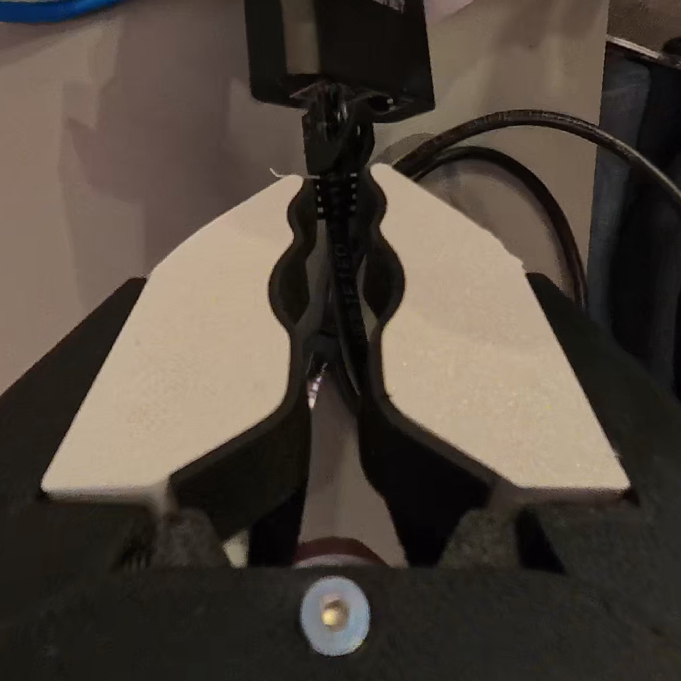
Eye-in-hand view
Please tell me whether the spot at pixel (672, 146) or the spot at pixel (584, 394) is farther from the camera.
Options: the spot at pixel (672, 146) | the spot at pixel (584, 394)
the spot at pixel (672, 146)
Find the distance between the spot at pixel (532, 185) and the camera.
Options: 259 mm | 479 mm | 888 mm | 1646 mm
259 mm
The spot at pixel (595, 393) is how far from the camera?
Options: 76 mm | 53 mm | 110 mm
76 mm
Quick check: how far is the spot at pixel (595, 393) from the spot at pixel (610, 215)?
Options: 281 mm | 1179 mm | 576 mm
281 mm
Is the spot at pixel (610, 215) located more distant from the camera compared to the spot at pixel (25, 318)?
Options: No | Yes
Yes
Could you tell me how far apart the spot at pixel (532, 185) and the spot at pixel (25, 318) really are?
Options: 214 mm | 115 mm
214 mm
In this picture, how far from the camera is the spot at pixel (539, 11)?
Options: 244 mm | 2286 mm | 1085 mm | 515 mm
244 mm
